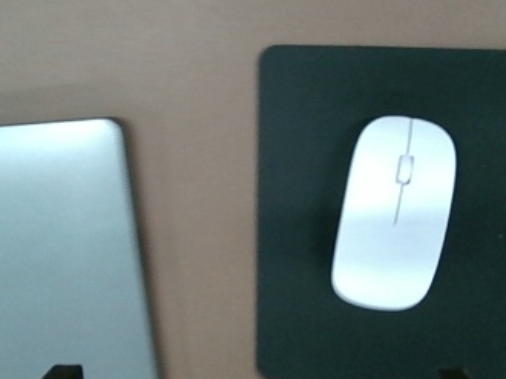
Does the right side of the frame lie nearer to the mouse than the left side does?

Yes

Suppose a robot drags the mouse a little to the right. Relative to the image, is that away from the centre or toward the centre?

Away from the centre

